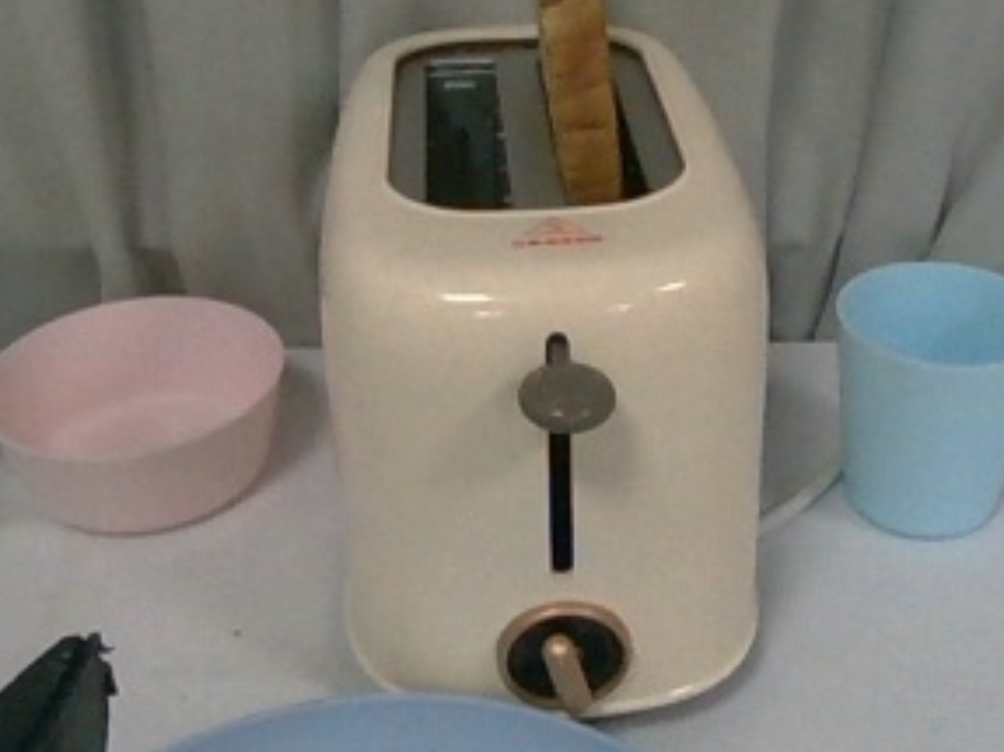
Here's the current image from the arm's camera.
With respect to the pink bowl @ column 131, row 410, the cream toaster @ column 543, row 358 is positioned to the right in the frame.
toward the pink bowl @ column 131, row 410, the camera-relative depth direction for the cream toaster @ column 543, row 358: farther
